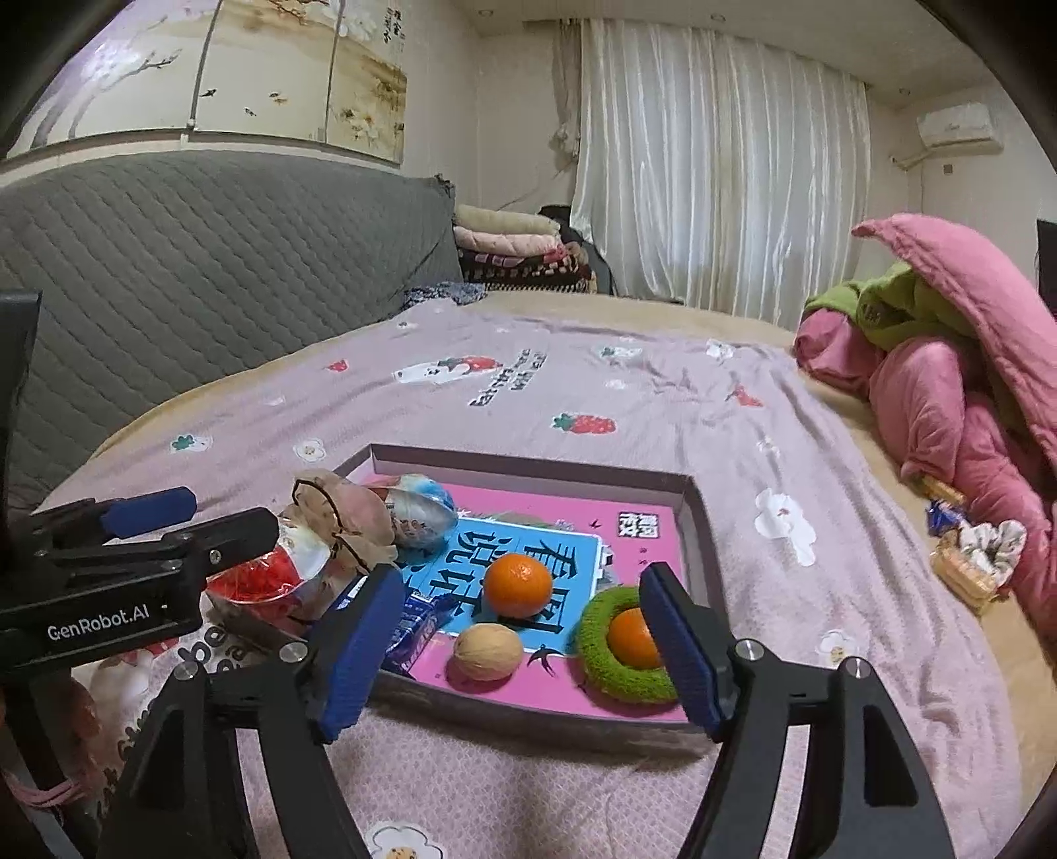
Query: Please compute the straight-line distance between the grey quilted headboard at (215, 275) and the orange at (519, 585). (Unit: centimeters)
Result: 90.2 centimeters.
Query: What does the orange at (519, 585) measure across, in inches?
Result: 1.5 inches.
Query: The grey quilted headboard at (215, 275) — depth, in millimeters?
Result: 611 millimeters.
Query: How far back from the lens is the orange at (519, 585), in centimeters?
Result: 21.3 centimeters.
